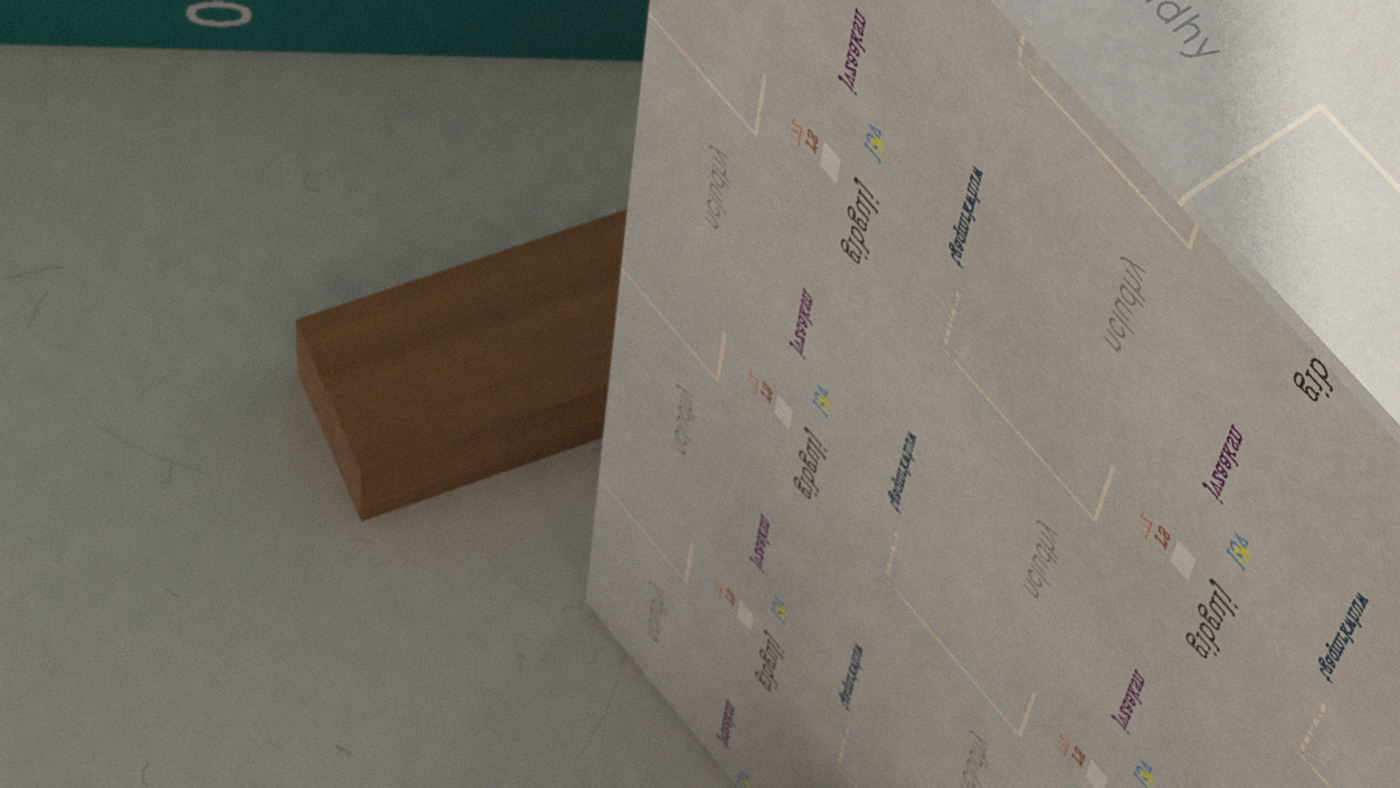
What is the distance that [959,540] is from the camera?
431 millimetres

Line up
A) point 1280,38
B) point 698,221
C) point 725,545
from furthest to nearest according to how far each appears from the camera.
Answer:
point 725,545 > point 698,221 > point 1280,38

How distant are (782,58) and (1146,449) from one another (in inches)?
2.10

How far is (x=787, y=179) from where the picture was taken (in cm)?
41.7

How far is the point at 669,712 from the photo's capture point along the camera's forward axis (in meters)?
0.54

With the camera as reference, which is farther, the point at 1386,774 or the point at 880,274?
the point at 880,274

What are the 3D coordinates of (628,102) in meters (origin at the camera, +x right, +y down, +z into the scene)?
(-0.010, -0.041, 0.585)

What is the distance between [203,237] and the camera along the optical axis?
57.0 centimetres

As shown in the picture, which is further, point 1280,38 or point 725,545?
point 725,545

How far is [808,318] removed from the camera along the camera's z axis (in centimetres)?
43.2

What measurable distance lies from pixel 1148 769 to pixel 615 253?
15.6cm

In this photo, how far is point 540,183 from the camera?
57.8 centimetres

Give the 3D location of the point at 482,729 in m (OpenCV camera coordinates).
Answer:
(-0.028, 0.043, 0.540)

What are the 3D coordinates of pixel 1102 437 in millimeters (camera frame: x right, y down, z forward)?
(37, 4, 389)

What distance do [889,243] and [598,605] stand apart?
5.86 inches

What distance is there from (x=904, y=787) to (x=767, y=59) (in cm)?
11.3

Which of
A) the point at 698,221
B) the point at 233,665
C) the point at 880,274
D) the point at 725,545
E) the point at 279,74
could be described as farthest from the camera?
the point at 279,74

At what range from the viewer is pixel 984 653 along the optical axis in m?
0.44

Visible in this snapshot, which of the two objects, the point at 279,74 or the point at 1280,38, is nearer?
the point at 1280,38

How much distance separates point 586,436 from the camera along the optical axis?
1.830 feet

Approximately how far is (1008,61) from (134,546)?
0.709ft

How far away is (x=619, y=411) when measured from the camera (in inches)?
19.55
